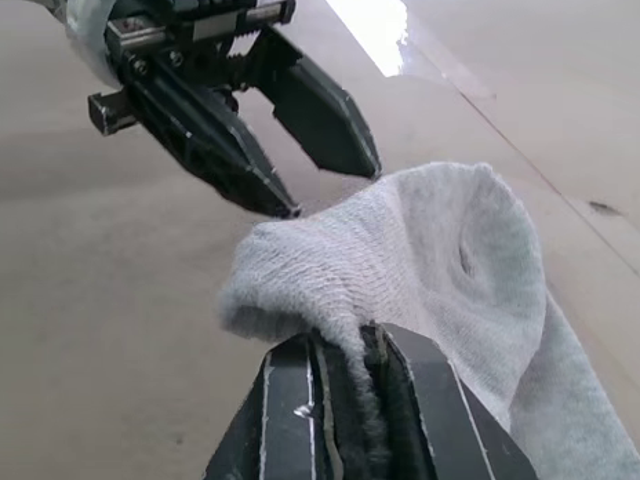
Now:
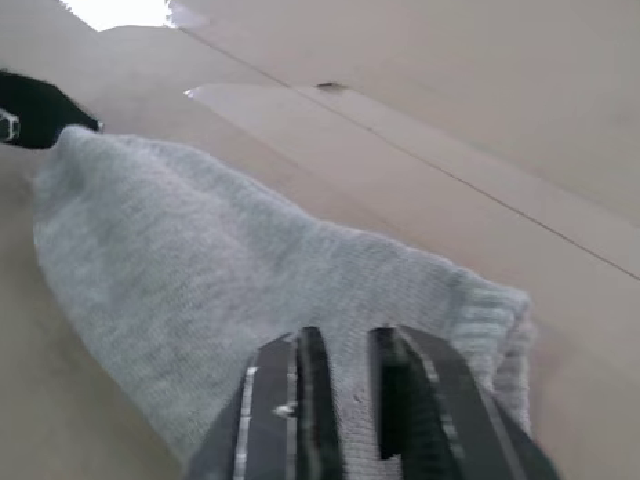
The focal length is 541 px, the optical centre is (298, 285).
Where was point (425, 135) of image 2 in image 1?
out of view
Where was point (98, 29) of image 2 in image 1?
[386, 74]
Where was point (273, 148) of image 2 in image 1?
hidden
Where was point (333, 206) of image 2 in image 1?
[582, 344]
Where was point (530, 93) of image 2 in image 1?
out of view
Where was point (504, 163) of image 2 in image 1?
out of view
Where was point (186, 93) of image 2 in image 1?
hidden
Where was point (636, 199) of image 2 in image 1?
out of view
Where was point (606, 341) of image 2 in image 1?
out of view
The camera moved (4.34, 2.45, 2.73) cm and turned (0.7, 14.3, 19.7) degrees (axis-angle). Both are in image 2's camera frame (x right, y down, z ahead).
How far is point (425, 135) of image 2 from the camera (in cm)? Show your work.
Match in image 1: out of view, so can't triangulate
Depth by eye: about 21.8 cm
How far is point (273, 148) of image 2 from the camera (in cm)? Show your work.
Match in image 1: hidden, so can't triangulate
Depth by eye: about 22.2 cm
